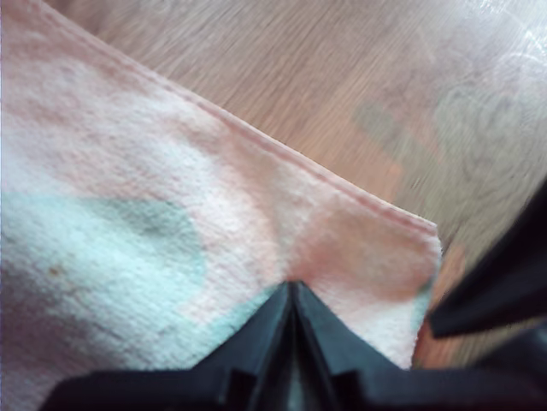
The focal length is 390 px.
(1) Estimate the camera's range to the cloth at x=129, y=171. No need to be exact.
Solution: around 13 centimeters
(2) Give the depth of point x=513, y=259 relative to the camera. No need to be exact.
Solution: around 12 centimeters
(3) Work out how far point x=450, y=306 is from the camera's viewpoint. No need to be exact.
Solution: around 12 centimeters
(4) Would you say point x=176, y=21 sits under 10 centimeters away from the camera? Write 1 for yes and 0 for no.
Solution: 0
(5) Say the depth of point x=484, y=167. No need to be exact.
Solution: around 19 centimeters
(6) What is the Euclidean distance between the cloth at x=129, y=171 and point x=31, y=306? No need to be exact.
Solution: around 5 centimeters
(7) What is the direct line distance between point x=484, y=167 and point x=176, y=21? No need to be exact.
Solution: around 16 centimeters
(8) So how far away from us is point x=31, y=306 in this picture? No need to be exact.
Solution: around 11 centimeters
